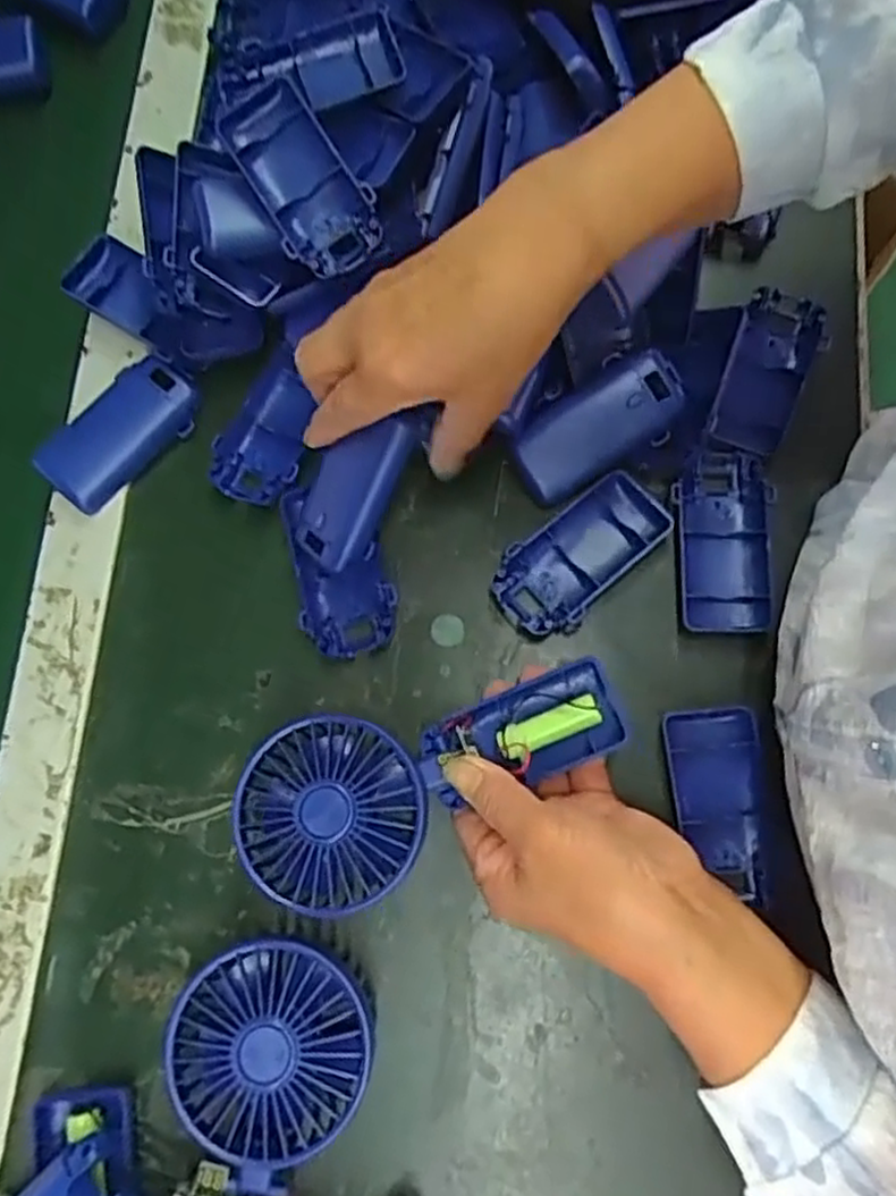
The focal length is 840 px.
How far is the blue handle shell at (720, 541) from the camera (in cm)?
44.1
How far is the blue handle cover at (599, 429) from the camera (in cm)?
44.3
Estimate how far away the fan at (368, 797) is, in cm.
39.0
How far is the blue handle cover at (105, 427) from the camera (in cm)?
46.0
